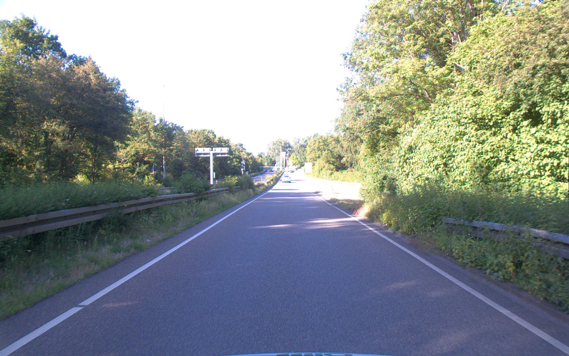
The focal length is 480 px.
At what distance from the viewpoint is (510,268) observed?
7.02m

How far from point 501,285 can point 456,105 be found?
28.7ft

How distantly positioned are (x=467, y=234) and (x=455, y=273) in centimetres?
163

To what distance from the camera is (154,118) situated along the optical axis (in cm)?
5247

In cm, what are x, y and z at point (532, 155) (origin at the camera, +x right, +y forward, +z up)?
(613, 1205, 46)

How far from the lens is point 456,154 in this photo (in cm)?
1474

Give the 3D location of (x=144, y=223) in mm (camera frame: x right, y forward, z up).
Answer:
(-3890, 12868, -1242)

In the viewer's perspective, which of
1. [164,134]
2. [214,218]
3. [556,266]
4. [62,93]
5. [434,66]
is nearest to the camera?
[556,266]

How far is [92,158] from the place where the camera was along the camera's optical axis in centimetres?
3816

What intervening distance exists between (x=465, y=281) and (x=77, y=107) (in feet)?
94.3

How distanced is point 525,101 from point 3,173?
1061 inches

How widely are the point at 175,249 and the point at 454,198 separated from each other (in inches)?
273

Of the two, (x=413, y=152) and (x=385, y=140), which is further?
(x=385, y=140)

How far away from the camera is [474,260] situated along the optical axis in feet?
27.0

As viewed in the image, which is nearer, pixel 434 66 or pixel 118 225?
pixel 118 225

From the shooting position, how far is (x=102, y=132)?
32.1 m

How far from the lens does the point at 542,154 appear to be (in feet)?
35.8

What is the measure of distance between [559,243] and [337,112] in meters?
23.5

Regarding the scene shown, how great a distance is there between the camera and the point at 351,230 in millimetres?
14699

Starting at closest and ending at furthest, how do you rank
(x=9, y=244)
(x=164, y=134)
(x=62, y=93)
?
(x=9, y=244)
(x=62, y=93)
(x=164, y=134)

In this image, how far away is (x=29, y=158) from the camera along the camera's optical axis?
29.9 m

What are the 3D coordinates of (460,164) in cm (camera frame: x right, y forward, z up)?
(522, 1459, 30)

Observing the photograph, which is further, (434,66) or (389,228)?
(434,66)
